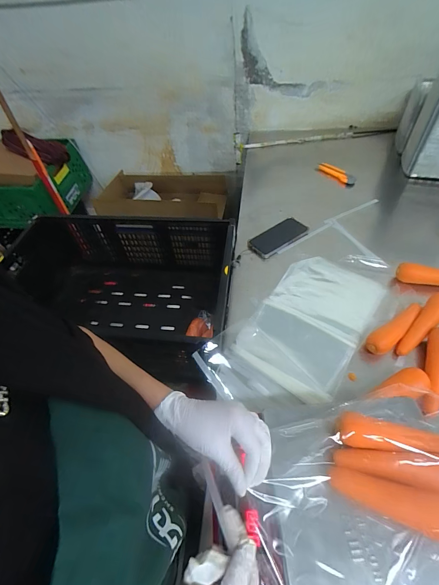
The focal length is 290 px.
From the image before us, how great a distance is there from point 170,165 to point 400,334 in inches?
51.04

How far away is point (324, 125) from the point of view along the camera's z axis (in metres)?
1.192

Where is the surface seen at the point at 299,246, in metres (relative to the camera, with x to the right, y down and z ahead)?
(0.217, -0.126, 0.792)

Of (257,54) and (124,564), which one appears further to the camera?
(257,54)

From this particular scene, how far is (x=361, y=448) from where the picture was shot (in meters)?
0.364

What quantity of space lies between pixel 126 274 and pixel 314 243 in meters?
0.625

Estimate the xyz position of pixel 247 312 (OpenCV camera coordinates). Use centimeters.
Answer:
(6.2, 4.4, 63.2)

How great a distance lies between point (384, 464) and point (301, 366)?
0.224 meters

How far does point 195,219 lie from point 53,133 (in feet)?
3.771

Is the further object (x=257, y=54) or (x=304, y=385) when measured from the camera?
(x=257, y=54)

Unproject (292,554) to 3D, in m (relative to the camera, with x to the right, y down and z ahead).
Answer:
(0.076, 0.275, 0.304)

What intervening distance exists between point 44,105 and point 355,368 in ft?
5.610

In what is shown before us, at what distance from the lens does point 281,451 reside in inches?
14.75

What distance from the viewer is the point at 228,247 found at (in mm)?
808

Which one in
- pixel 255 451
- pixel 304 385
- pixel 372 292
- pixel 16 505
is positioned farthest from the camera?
pixel 372 292

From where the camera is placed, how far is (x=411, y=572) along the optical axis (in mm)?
297

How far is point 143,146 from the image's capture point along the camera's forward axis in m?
1.432

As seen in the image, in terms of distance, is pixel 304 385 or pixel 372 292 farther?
pixel 372 292

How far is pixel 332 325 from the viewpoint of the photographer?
2.024 ft

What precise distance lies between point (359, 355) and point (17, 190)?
143.2cm

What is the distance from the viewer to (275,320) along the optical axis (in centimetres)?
62.3

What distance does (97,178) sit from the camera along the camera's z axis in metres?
1.585

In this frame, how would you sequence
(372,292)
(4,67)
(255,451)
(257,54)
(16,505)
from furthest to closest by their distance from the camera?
1. (4,67)
2. (257,54)
3. (372,292)
4. (255,451)
5. (16,505)
